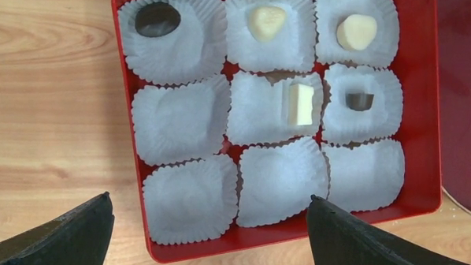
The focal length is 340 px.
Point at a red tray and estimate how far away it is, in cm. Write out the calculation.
Location: (424, 128)
Edges: (130, 124), (437, 80)
Span in the image = √((437 - 130)² + (124 - 80)²) = 310 px
Physical span ≈ 25.7 cm
Depth = focal length · physical span / span in the image = 340 · 25.7 / 310 = 28.2 cm
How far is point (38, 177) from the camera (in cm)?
28.5
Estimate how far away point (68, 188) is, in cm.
29.0
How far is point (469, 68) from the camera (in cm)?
34.3
